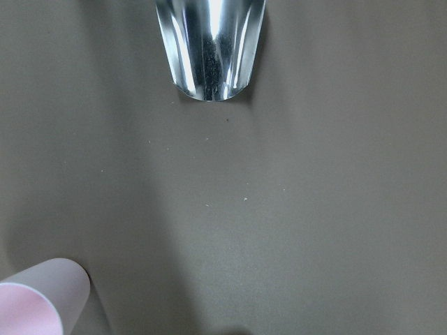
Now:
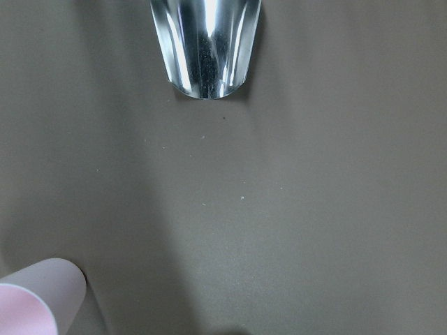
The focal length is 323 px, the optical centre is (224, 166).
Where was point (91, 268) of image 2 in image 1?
[95, 268]
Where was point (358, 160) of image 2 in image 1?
[360, 162]
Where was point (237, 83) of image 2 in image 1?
[241, 85]
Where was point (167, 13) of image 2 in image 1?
[173, 16]
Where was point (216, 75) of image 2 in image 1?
[220, 77]
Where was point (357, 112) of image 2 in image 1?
[359, 114]
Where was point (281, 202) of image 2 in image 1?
[283, 203]
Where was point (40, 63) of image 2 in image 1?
[46, 65]
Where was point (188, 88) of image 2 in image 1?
[193, 91]
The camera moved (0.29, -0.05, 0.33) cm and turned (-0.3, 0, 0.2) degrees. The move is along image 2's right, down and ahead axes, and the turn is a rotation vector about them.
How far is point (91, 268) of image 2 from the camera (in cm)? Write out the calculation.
Match in image 1: (95, 268)
Lens distortion: small
Without the rotation = (95, 268) rotated by (0.3, 0, -0.2) degrees = (96, 267)
Shift in x = 96 - 91 = 5 px, too small to triangulate
Depth by eye ~ 32.3 cm
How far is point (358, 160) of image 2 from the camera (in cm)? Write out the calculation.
Match in image 1: (360, 162)
Lens distortion: small
Without the rotation = (360, 162) rotated by (0.3, 0, -0.2) degrees = (360, 160)
Shift in x = 360 - 358 = 2 px, too small to triangulate
Depth by eye ~ 32.0 cm
